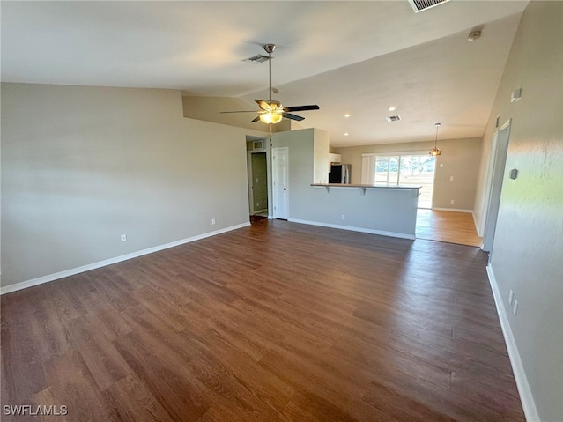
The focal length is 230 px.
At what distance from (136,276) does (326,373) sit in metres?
3.04

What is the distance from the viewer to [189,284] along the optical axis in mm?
3173

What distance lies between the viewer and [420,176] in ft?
28.4

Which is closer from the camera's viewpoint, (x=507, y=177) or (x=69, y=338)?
(x=69, y=338)

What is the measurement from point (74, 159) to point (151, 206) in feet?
4.30

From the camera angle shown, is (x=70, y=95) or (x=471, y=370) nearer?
(x=471, y=370)

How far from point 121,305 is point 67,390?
44.0 inches

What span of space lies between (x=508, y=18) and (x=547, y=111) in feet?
5.84

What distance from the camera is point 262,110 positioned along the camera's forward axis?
317 centimetres

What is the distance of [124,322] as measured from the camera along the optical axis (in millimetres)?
2386

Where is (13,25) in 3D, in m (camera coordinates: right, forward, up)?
(-2.13, 1.84, 1.47)

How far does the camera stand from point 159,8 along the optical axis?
1.90 m

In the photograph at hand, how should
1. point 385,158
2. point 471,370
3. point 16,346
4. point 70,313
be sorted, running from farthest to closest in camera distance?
point 385,158 > point 70,313 > point 16,346 > point 471,370

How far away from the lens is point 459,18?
2.55 meters

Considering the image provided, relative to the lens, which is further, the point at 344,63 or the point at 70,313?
the point at 344,63

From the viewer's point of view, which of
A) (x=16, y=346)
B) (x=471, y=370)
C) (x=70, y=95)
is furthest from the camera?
(x=70, y=95)

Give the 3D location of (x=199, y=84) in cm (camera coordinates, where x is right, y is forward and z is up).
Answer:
(-146, 412, 227)

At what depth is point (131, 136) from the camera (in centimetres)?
398

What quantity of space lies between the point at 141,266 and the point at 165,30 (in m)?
3.29

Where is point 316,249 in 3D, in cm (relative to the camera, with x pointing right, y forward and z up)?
(67, 440, -74)

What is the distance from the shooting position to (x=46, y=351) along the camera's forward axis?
2034 mm

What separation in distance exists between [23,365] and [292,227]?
4.91 metres

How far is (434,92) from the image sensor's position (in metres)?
4.59
